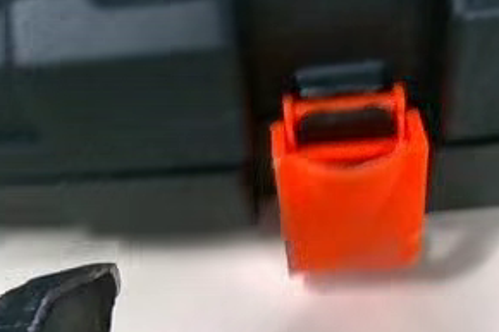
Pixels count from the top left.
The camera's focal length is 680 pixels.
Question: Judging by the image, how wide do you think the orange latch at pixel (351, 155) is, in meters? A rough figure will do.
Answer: ~0.03 m

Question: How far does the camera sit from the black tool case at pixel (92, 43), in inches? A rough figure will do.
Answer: ~5 in

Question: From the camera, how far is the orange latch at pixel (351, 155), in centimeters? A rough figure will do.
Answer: ~12 cm

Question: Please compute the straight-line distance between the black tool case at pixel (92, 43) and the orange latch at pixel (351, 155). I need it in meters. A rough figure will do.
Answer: ~0.05 m

